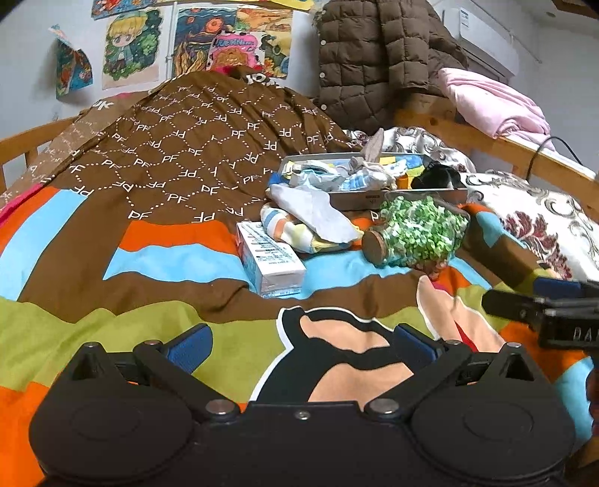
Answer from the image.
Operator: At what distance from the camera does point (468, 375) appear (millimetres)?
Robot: About 81 mm from the camera.
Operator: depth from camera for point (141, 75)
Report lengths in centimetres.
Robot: It's roughly 86.4 cm from the lens.
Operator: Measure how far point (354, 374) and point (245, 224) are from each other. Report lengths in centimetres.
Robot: The distance is about 24.9 cm.
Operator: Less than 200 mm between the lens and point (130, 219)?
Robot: Nope
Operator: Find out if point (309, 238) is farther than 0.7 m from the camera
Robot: Nope
